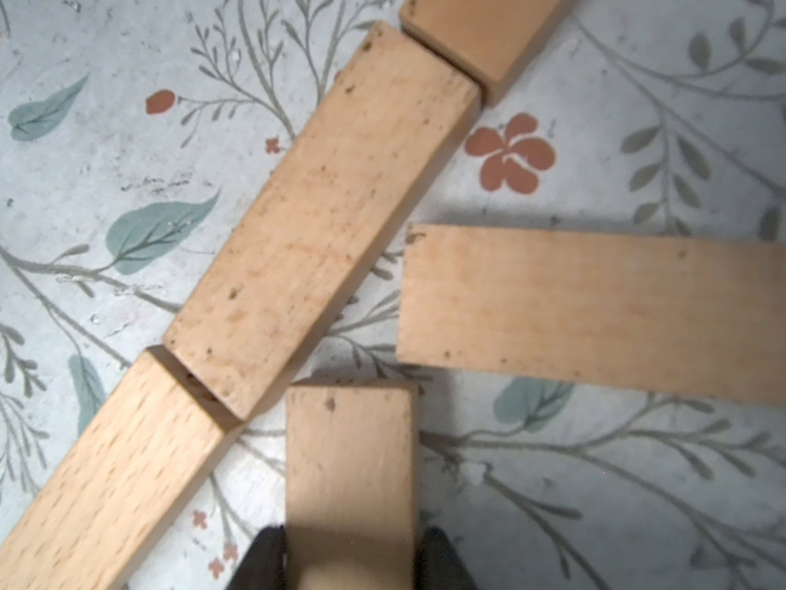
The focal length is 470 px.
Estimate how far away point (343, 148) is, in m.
0.092
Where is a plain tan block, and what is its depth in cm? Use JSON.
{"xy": [397, 113], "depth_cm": 9.0}
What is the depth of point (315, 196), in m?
0.093
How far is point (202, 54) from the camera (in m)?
0.116
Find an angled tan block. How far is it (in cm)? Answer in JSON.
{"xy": [157, 436], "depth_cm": 9.7}
